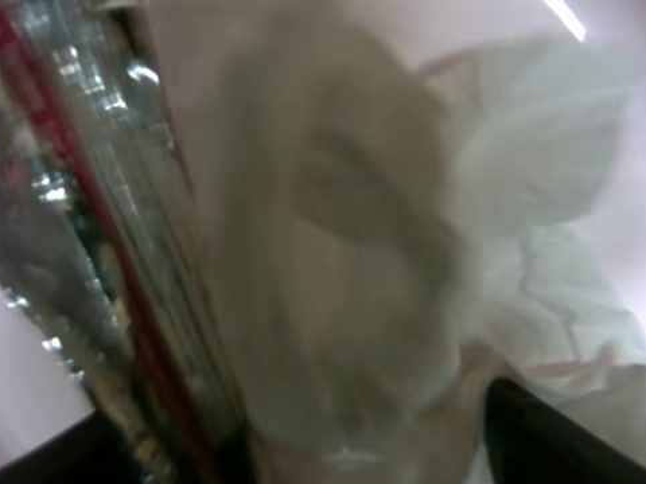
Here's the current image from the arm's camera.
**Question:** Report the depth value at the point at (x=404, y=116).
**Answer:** The point at (x=404, y=116) sits about 9.7 centimetres away.

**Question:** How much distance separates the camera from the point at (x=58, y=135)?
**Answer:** Depth: 8.8 centimetres.

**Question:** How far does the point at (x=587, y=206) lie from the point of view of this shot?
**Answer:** Its depth is about 10.1 centimetres.

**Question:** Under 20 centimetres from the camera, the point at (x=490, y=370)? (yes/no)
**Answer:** yes

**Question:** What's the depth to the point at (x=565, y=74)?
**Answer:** 9.2 centimetres from the camera.

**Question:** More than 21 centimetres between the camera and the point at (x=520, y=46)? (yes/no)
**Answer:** no

